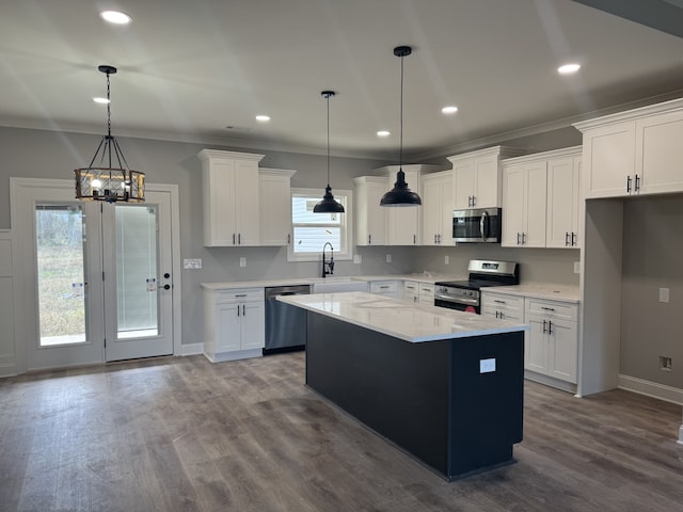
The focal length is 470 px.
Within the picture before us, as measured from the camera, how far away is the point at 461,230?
600 centimetres

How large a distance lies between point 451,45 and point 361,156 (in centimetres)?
407

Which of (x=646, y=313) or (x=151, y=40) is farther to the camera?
(x=646, y=313)

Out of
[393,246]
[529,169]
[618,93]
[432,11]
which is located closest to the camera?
[432,11]

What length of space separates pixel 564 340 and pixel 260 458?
9.85 ft

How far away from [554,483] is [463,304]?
9.17 feet

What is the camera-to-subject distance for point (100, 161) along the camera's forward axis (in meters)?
5.60

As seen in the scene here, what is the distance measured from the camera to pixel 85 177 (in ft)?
10.9

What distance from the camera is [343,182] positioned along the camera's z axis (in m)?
7.13

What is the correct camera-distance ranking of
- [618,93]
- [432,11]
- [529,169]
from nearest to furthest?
[432,11] → [618,93] → [529,169]

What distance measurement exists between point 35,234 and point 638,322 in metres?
6.34

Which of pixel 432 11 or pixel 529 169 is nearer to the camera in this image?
pixel 432 11

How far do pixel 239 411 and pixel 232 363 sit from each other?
5.37ft

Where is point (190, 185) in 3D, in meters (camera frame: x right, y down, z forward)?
(-1.92, -0.90, 6.03)

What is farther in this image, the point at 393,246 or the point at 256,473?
the point at 393,246

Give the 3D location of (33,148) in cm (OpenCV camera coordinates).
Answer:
(-339, -118, 522)

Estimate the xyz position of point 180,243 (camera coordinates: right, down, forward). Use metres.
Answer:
(-2.02, -0.15, 5.98)

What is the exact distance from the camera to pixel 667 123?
147 inches

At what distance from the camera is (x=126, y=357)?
5.75 meters

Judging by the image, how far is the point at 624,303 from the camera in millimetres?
4633

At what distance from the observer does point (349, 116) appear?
509 centimetres

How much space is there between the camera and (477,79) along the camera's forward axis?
12.8 feet

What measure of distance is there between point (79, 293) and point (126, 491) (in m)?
3.31
